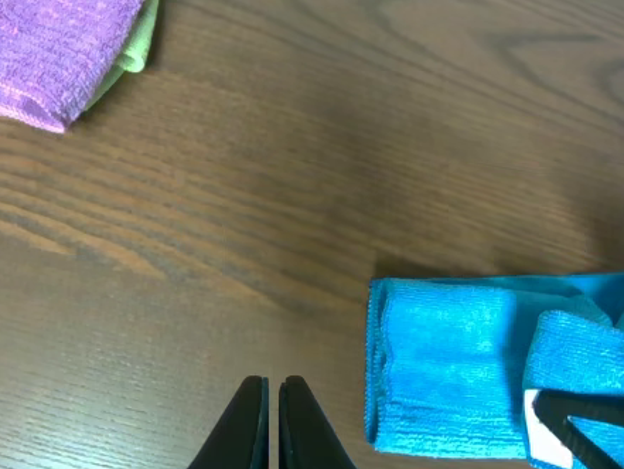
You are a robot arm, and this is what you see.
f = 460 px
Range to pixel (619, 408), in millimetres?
219 millimetres
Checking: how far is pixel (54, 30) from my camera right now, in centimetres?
25.1 centimetres
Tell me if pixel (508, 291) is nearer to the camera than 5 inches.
no
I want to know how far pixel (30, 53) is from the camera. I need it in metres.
0.243 metres
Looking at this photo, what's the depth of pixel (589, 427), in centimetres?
23.5 centimetres
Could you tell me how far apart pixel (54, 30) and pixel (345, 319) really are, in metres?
0.248 metres
